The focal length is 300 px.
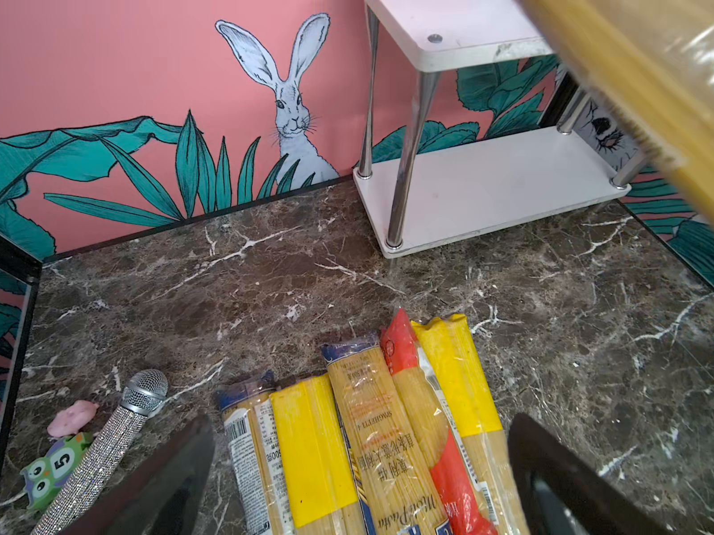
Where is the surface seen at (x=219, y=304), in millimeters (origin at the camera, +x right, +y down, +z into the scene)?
(-231, 57, 509)

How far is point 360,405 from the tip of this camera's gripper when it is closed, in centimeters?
30.5

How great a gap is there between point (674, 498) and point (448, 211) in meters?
0.46

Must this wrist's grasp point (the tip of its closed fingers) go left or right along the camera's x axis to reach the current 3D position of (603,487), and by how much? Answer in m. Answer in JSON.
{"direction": "right", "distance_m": 0.054}

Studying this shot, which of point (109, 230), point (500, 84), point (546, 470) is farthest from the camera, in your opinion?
point (500, 84)

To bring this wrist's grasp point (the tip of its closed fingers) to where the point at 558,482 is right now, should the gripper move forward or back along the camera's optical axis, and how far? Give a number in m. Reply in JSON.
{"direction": "back", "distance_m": 0.021}

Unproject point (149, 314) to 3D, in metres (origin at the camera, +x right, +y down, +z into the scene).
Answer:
(-0.341, 0.072, 0.498)

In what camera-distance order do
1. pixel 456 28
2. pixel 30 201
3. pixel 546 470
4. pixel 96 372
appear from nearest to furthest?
pixel 546 470 → pixel 456 28 → pixel 96 372 → pixel 30 201

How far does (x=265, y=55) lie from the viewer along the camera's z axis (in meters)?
0.46

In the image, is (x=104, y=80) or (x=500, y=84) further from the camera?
(x=500, y=84)

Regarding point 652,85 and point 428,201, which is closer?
point 652,85

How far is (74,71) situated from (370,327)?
0.53 metres

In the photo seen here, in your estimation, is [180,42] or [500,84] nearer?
[180,42]

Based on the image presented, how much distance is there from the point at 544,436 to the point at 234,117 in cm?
57.7

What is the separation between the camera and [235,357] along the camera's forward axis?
1.528 feet

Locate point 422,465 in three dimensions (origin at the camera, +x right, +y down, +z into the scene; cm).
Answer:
(7.5, 21.3, 35.2)

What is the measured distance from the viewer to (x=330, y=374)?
408 millimetres

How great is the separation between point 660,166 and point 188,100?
0.56 m

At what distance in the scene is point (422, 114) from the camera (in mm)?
294

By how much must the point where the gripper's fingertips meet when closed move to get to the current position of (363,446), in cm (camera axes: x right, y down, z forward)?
(0.8, 14.8, 26.3)

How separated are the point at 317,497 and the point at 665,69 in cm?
42.1

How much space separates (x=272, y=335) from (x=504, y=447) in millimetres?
356

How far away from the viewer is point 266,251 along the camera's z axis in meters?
0.56

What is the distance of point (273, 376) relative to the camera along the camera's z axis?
448mm

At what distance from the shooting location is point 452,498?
0.34 metres

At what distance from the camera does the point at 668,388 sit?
0.45 m

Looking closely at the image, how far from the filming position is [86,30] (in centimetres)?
36.8
